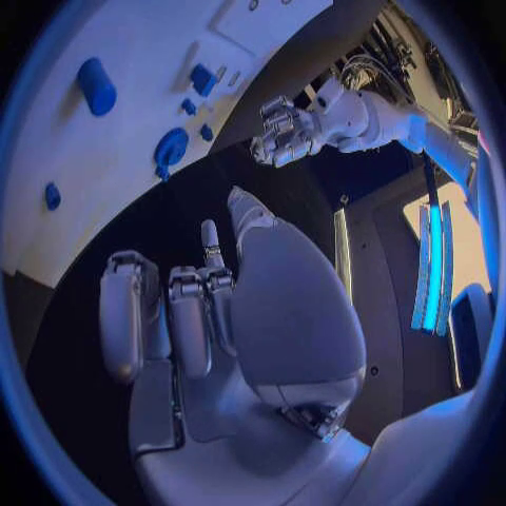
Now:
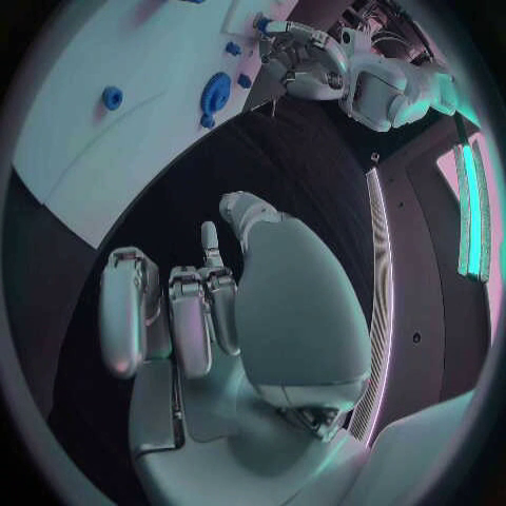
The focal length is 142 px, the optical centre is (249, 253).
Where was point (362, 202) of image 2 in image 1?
[327, 241]
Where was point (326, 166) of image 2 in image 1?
[295, 204]
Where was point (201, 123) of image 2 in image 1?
[157, 174]
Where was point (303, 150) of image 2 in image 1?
[274, 187]
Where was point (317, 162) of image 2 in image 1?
[287, 201]
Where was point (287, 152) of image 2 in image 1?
[257, 188]
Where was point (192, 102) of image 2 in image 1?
[144, 159]
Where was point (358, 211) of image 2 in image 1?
[323, 250]
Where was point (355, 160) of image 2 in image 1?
[325, 200]
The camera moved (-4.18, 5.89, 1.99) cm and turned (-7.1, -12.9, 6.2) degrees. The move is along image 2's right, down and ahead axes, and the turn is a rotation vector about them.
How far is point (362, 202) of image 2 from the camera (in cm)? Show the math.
Match in image 1: (327, 241)
Lens distortion: too large to triangulate
Depth by eye ≈ 144.0 cm
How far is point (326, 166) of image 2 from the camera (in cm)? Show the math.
Match in image 1: (295, 204)
Lens distortion: too large to triangulate
Depth by eye ≈ 115.0 cm
